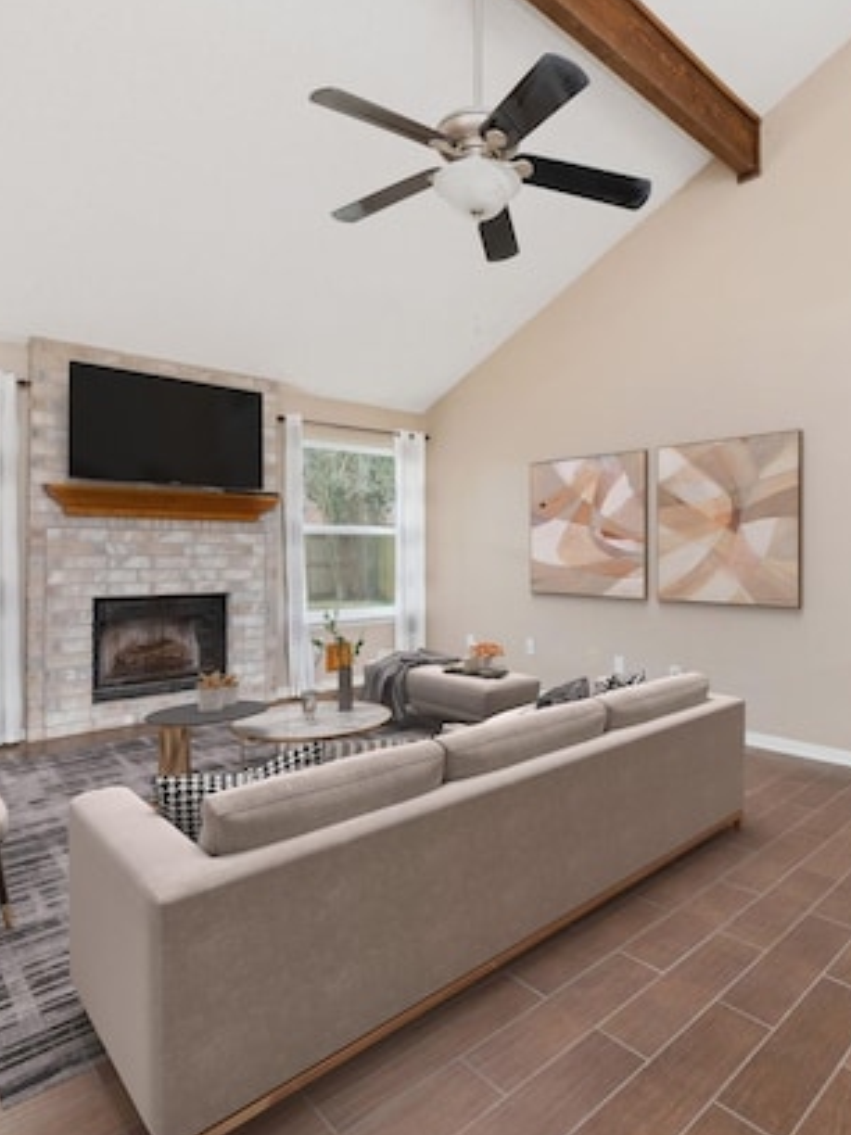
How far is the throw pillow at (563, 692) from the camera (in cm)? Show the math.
Opposite edges: (536, 701), (591, 686)
True span ≈ 26.9 cm
Apparent span = √((591 - 536)² + (701 - 686)²) = 57 px
Focal length ≈ 680 px
Distance from the camera = focal length · true span / apparent span = 680 · 26.9 / 57 = 320.9 cm
